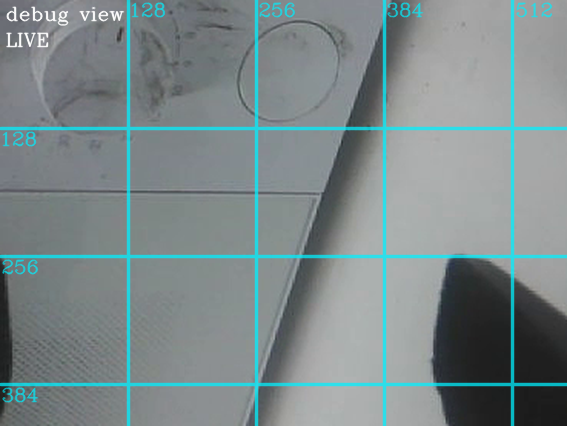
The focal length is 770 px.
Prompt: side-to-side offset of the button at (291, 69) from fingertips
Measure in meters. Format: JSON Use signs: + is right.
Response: {"right_m": 0.025}

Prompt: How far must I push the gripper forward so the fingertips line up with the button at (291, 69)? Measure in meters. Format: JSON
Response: {"result_m": 0.132}

